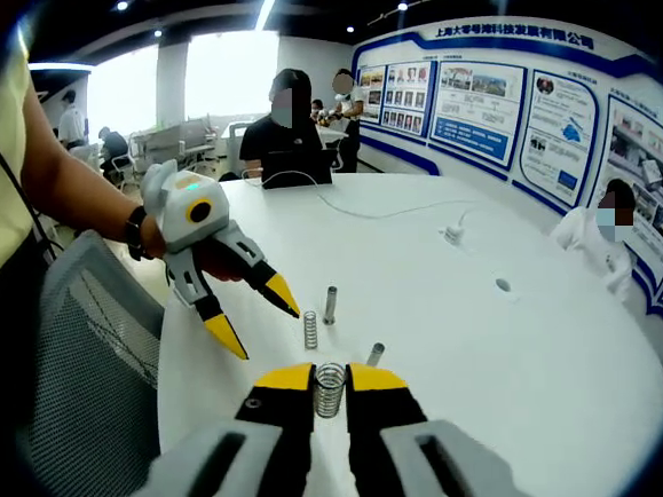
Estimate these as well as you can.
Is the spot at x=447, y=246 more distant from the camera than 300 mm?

Yes.

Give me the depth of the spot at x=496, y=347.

277 mm.

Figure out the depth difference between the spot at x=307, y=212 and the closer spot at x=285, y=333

302 mm.

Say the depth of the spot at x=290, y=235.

491 mm.

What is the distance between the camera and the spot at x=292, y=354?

264 mm.

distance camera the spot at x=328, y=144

2295 mm.

